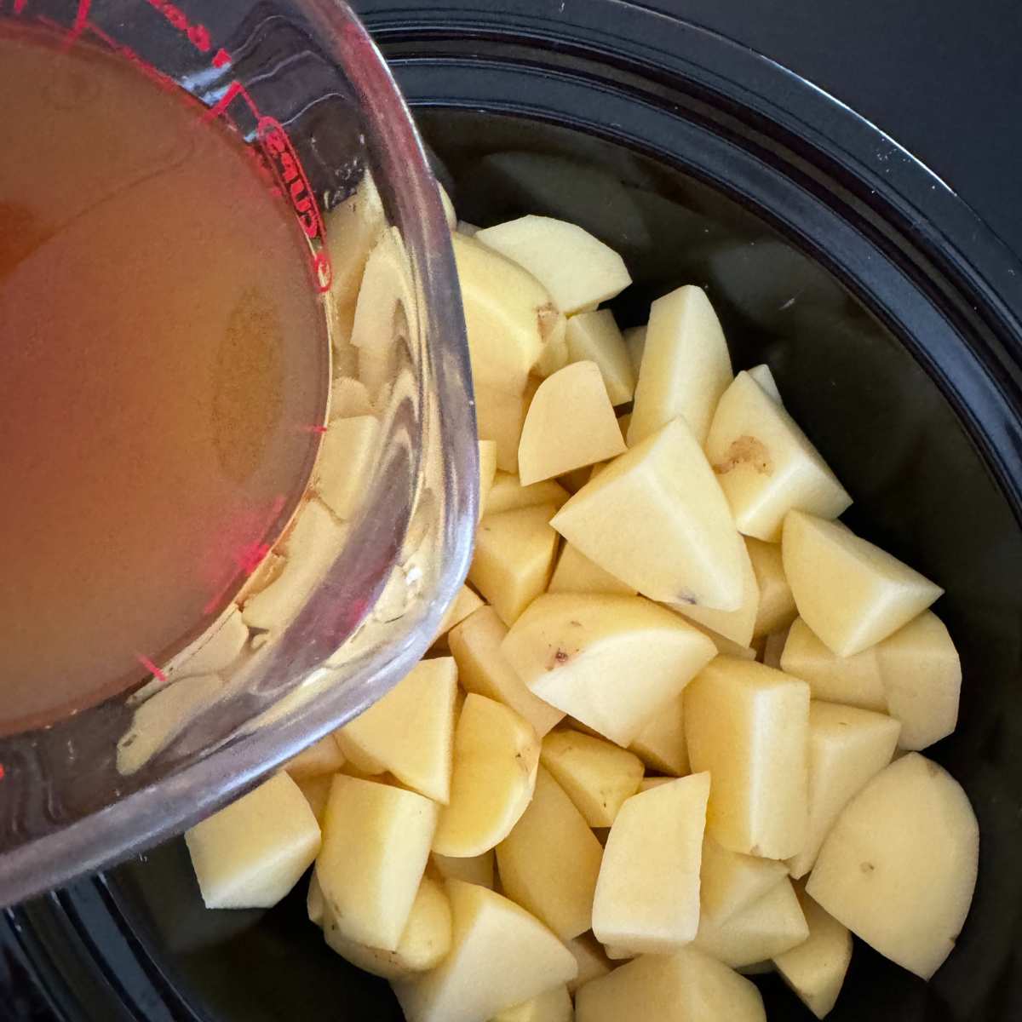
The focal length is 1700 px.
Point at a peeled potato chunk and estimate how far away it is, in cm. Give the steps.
Location: (901, 864)
Edge pixels: (893, 961), (914, 752)
Span in the image = sqrt((914 - 893)^2 + (961 - 752)^2) = 210 px
True span: about 4.5 cm
Distance from the camera = focal length * true span / span in the image = 1700 * 4.5 / 210 = 36.4 cm
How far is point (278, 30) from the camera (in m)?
0.315
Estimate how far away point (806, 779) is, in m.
0.367
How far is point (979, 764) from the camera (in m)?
0.371
